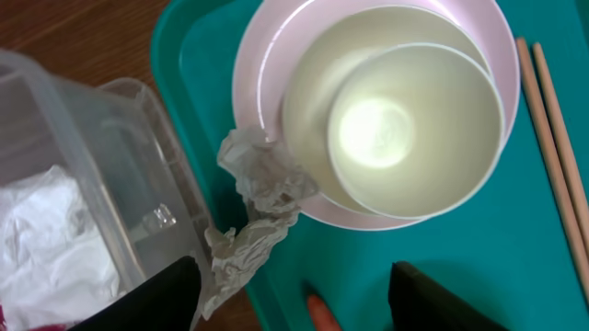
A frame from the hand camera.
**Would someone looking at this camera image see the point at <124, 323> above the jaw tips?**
no

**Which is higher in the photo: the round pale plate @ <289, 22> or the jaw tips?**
the round pale plate @ <289, 22>

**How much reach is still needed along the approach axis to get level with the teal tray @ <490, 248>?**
0.10 m

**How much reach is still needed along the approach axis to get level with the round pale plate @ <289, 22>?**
0.15 m

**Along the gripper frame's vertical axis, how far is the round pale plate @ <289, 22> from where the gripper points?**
0.07 m up

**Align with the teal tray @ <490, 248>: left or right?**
right

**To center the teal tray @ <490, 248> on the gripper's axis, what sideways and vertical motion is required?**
0.15 m right, then 0.08 m down

